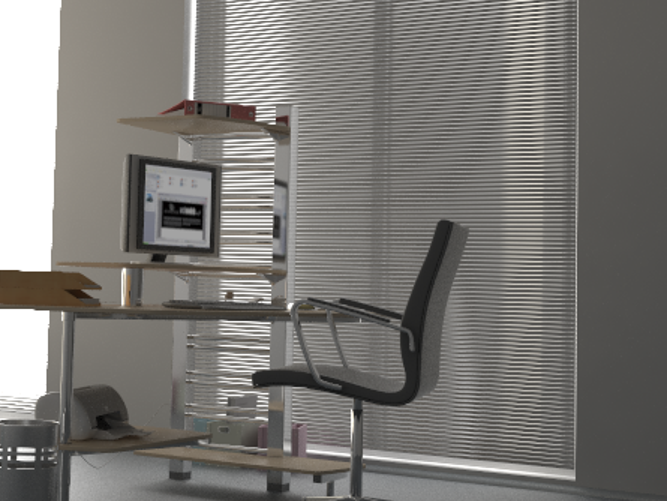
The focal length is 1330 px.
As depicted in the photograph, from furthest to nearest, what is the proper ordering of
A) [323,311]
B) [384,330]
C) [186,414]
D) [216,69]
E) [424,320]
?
[216,69] > [384,330] > [186,414] > [323,311] > [424,320]

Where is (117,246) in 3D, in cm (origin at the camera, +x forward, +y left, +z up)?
(683, 112, 2)

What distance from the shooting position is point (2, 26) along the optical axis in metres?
7.46

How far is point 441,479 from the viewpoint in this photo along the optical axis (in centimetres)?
600

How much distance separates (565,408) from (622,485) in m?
0.39

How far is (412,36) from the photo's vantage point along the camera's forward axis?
6.24 metres

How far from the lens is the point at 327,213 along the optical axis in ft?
21.0

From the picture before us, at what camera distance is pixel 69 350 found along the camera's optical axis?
4.34m

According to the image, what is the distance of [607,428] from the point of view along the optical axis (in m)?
5.73

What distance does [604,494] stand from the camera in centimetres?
570

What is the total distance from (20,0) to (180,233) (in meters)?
2.71

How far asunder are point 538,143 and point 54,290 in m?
2.49

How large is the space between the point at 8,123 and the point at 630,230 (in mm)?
3558

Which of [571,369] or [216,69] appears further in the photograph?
[216,69]

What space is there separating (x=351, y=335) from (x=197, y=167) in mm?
1420

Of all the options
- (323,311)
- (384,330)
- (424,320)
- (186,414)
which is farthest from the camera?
(384,330)

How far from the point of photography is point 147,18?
22.3ft

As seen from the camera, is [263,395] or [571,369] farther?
[263,395]

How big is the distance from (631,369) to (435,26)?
1767 mm

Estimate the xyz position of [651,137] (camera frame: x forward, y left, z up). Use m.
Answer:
(5.70, -1.30, 0.47)

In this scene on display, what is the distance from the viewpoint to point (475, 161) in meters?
6.09

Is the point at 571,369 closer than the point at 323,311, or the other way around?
the point at 323,311

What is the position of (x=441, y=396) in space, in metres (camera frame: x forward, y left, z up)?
(6.12, -0.48, -0.65)
